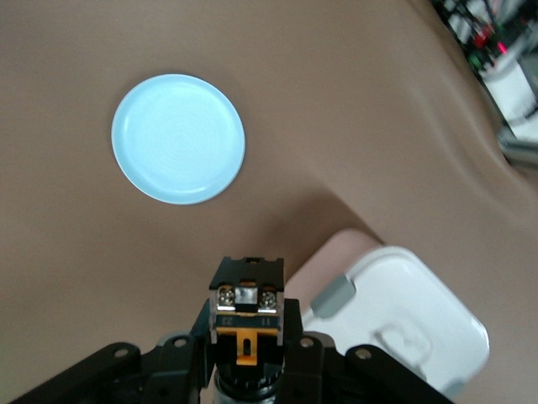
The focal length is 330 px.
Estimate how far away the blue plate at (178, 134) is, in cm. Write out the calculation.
Actual size: about 18.7 cm
Edge pixels: (112, 139), (244, 139)
Size in pixels = 244 - 112 = 132 px
Depth = focal length * actual size / size in pixels = 330 * 18.7 / 132 = 46.8 cm
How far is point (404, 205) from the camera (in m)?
0.602
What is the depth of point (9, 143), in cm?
44.7
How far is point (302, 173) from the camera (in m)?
0.544
